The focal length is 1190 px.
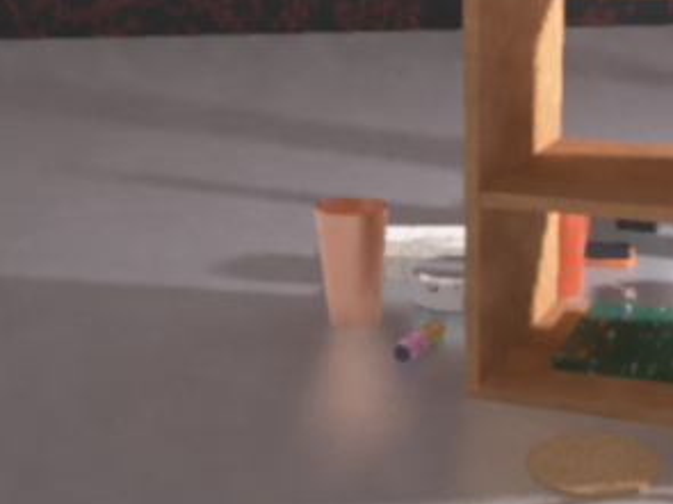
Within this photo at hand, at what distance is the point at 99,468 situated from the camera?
2.824ft

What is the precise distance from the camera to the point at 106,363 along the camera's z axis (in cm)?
105.3

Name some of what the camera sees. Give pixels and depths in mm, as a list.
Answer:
- coaster (592, 466): 812 mm

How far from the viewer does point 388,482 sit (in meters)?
0.816

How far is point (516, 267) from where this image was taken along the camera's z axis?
1.000 metres

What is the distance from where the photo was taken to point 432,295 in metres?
1.137
